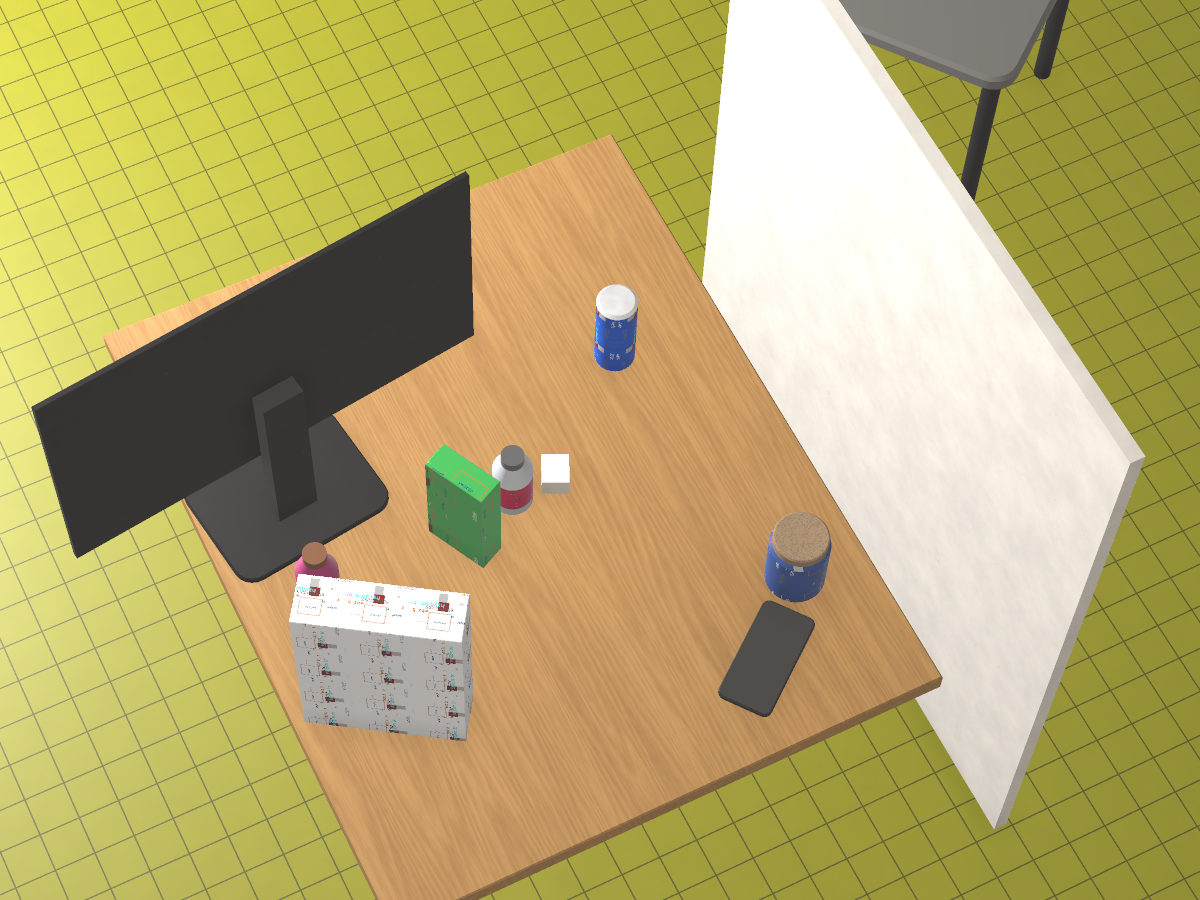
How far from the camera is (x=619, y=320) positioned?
3672 millimetres

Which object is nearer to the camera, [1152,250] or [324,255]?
[324,255]

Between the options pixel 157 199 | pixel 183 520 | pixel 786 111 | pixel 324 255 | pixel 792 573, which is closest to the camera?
pixel 324 255

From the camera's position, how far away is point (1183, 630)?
4.36 meters

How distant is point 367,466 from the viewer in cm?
369.7

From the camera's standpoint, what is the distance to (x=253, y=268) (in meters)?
4.64

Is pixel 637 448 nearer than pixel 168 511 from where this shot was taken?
Yes

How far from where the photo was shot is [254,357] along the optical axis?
3.37 metres

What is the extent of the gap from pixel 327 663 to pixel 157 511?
0.999 feet

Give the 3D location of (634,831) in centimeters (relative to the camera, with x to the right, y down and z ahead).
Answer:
(4.9, 54.5, 418.3)

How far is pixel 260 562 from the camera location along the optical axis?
11.900 feet

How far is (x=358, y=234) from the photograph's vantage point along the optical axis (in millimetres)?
3297

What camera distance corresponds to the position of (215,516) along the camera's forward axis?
143.99 inches

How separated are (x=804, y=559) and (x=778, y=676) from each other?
151 mm

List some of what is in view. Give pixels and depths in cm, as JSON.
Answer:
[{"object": "jar", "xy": [797, 557], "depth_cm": 353.6}, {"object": "bottle", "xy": [514, 479], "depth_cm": 360.9}]

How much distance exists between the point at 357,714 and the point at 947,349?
855 mm

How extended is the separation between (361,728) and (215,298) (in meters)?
0.65

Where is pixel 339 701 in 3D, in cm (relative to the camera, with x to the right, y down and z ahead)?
(-30.9, 29.8, 346.8)
